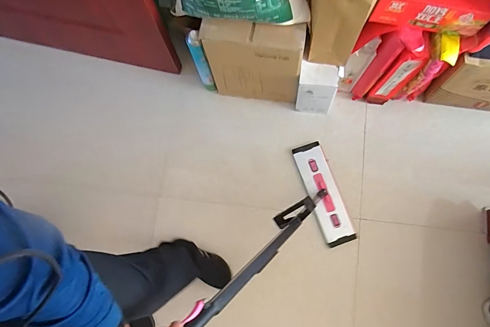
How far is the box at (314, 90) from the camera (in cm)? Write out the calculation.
Opposite edges: (321, 64), (314, 113)
True span ≈ 19.6 cm
Span in pixels = √((321 - 314)² + (113 - 64)²) = 49 px
Focal length ≈ 320 px
Distance from the camera = focal length · true span / span in pixels = 320 · 19.6 / 49 = 128.0 cm
